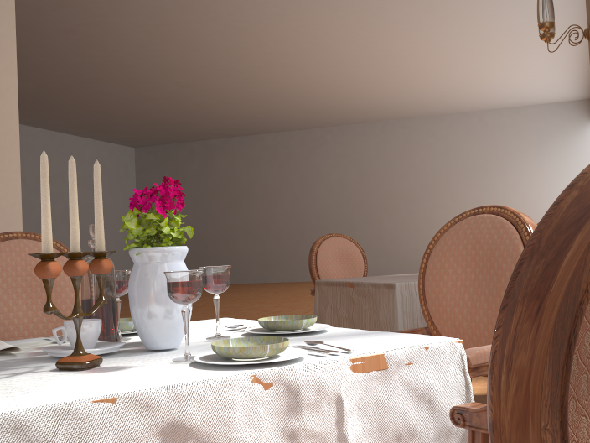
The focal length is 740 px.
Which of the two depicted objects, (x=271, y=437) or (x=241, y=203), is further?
(x=241, y=203)

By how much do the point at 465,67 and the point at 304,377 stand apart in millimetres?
13228

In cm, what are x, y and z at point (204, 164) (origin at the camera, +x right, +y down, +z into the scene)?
(-250, -159, 2060)

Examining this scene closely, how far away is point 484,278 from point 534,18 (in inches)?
388

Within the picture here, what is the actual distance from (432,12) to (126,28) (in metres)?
4.23

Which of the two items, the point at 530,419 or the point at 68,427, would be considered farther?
the point at 68,427

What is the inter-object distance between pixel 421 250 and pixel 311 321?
17.4 metres

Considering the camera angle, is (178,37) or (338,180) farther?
(338,180)

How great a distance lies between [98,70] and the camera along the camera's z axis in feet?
40.6

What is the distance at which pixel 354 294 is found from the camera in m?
3.53

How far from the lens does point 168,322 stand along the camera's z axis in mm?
1243

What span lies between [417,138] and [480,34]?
7.20 metres

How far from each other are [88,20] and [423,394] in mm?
9565

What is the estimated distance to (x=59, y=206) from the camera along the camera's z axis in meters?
18.0

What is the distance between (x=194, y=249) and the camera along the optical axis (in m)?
20.6

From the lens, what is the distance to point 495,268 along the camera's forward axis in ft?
5.94

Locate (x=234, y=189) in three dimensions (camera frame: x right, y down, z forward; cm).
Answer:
(-166, -88, 2027)

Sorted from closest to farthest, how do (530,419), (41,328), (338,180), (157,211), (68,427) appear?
(530,419), (68,427), (157,211), (41,328), (338,180)

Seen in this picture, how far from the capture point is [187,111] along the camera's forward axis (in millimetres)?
16308

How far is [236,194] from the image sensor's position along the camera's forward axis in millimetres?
20252

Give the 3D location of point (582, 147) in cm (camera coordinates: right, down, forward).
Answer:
(666, -172, 1729)

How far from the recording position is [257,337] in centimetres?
117

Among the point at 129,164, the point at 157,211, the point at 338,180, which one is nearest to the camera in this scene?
the point at 157,211
